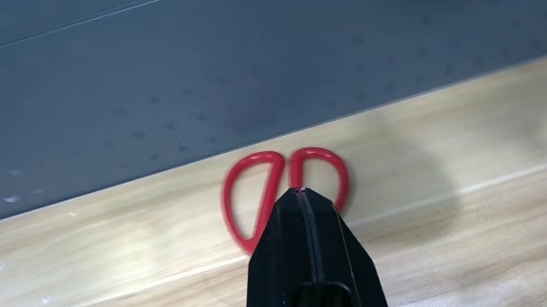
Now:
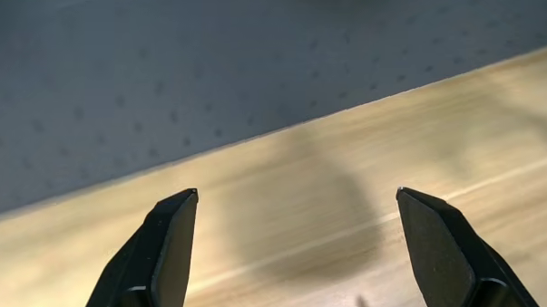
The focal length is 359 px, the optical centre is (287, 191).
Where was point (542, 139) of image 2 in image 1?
out of view
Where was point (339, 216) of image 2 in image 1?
[417, 188]
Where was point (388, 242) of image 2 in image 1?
[466, 211]
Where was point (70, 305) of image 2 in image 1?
[173, 257]
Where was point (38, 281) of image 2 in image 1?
[146, 237]
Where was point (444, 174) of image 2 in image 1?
[522, 151]
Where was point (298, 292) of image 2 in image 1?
[380, 253]
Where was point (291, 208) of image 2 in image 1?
[370, 181]
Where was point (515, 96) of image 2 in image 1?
out of view
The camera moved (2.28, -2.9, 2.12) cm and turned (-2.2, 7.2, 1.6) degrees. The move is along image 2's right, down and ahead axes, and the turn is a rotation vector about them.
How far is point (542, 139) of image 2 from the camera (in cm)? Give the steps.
Same point in image 1: out of view, so can't triangulate
Estimated depth ≈ 24.4 cm
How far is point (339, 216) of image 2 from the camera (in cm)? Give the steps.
Same point in image 1: (417, 188)
Lens distortion: small
Without the rotation = (417, 188) rotated by (2.2, -7.2, -1.6) degrees = (368, 172)
Shift in y = 172 - 216 = -44 px
Pixels from centre = 172 - 191 = -19 px
Depth = (focal length * move down - pixels from centre * move ahead) / shift = (359 * (-2.9) - (-19) * 2.12) / (-44) = (-1041.1 - (-40.28)) / (-44) = -1000.82 / (-44) = 22.7 cm
